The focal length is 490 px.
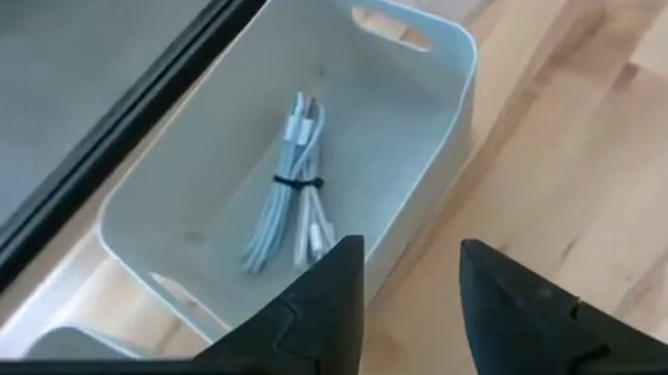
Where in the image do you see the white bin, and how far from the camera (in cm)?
(442, 63), 27.9 cm

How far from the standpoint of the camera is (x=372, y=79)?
0.34 m

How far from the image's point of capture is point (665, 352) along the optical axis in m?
0.06

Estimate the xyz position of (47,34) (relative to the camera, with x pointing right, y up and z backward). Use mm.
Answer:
(-1136, 613, -2007)

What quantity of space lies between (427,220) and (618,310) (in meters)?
0.11

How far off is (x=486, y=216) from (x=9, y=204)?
5.970 feet

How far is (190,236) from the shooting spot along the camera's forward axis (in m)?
0.33

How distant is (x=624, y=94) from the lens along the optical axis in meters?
0.28

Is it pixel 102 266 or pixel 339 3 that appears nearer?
pixel 339 3

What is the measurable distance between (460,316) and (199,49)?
0.28 m

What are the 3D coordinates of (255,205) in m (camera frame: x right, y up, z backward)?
(-0.052, -0.012, -0.334)

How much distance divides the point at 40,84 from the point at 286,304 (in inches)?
84.93

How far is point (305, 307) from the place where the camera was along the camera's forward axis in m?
0.07

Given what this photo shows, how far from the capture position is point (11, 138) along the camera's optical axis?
181.8 cm

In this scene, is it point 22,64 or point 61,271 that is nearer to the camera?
point 61,271

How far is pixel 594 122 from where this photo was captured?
0.28 m

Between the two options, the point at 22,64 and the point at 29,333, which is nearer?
the point at 29,333

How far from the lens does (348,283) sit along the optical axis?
0.273 feet
